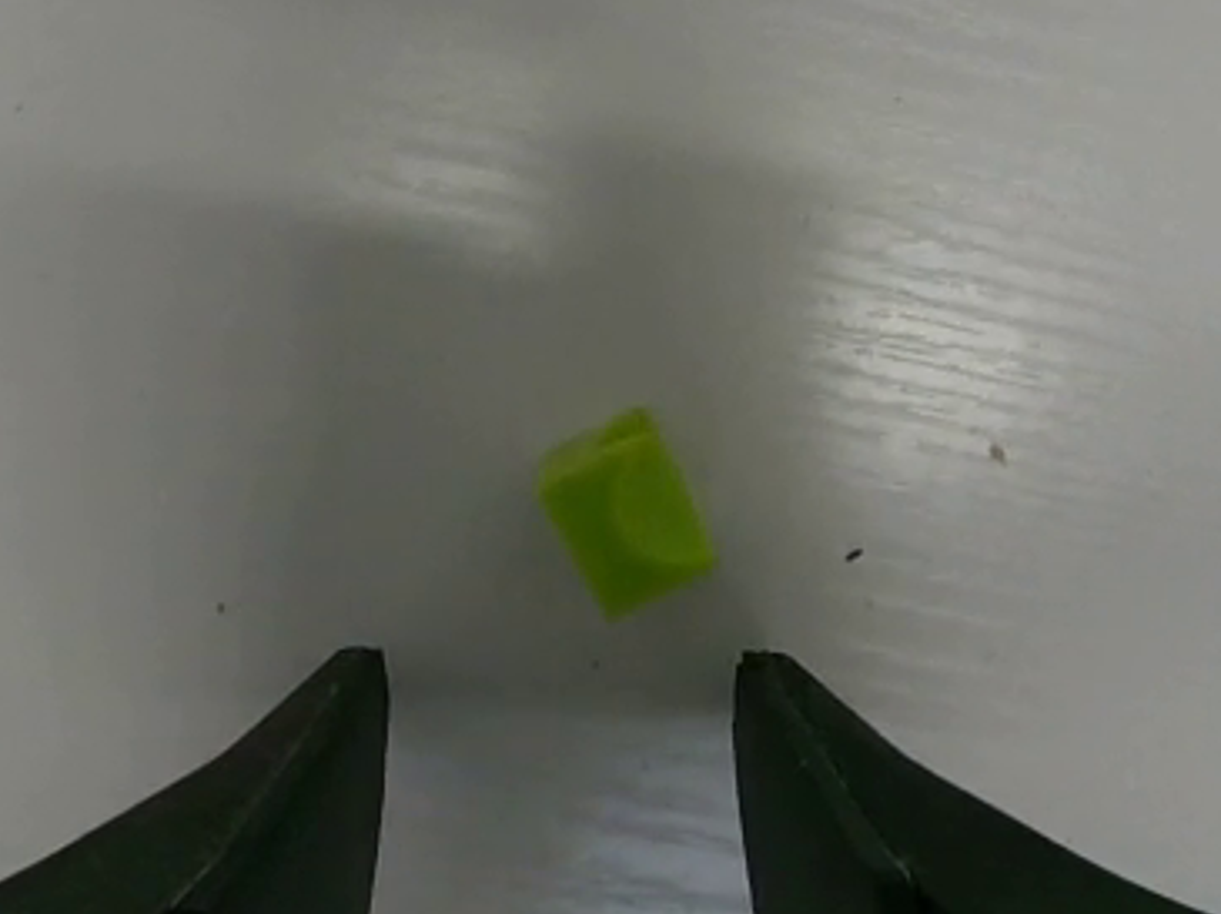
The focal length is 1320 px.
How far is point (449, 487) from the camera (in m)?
0.148
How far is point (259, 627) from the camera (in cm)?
15.3
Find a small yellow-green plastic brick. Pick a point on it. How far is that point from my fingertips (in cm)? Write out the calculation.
Where the fingertips would meet: pixel (558, 677), depth ≈ 14.9 cm
Small yellow-green plastic brick: pixel (613, 493), depth ≈ 13.6 cm
Ahead = object depth - fingertip depth = 13.6 - 14.9 = -1.3 cm
Right of the fingertips ≈ 0.6 cm
Down from the fingertips ≈ -2.1 cm
Distance = sqrt(ahead^2 + right^2 + down^2) = sqrt((-1.3)^2 + 0.6^2 + (-2.1)^2) = 2.5 cm
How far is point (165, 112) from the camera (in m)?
0.138
